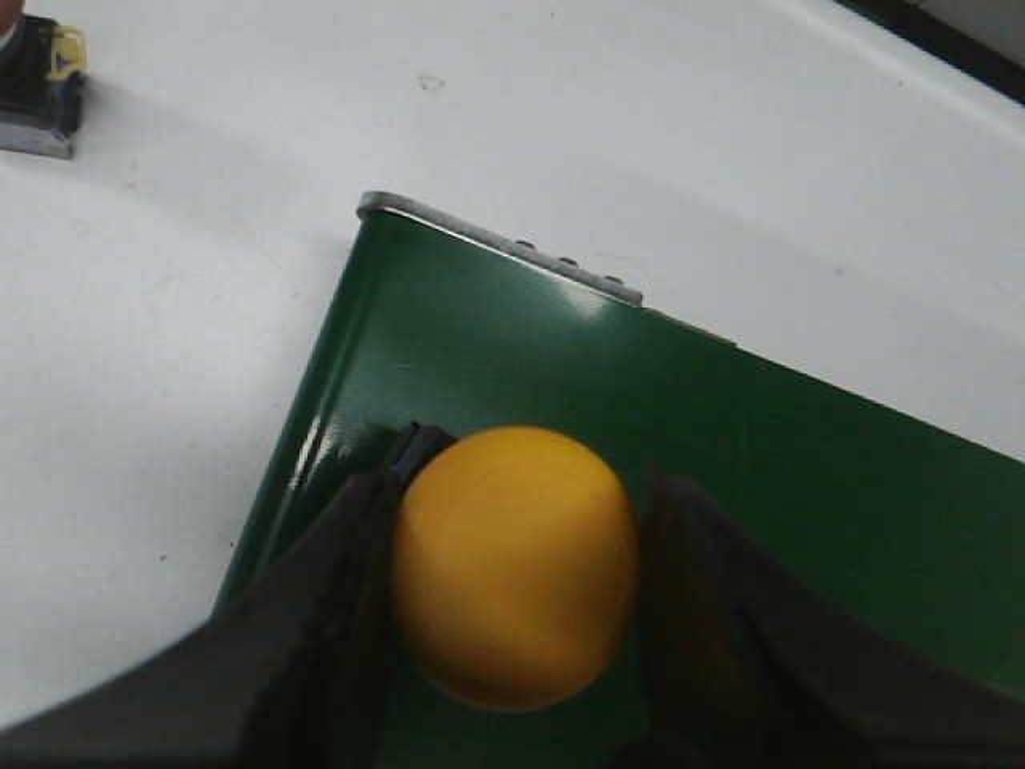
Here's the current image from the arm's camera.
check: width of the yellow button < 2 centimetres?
No.

